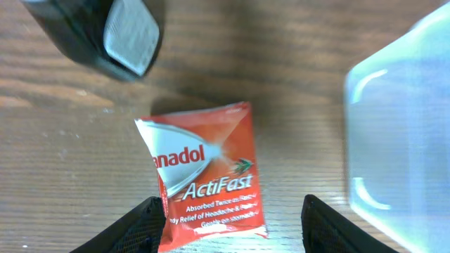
### Which has fewer pixel columns between it and the image's left edge: the red Panadol ActiFast packet near [199, 140] or the bottle near [102, 31]?
the bottle

### If the photo were rotated 180 degrees, which side of the bottle near [102, 31] would the red Panadol ActiFast packet near [199, 140] be on, left or right?
left

### Printing this photo line by line beginning at the top, would the red Panadol ActiFast packet near [199, 140] start printing earlier than the bottle near [102, 31]?
no

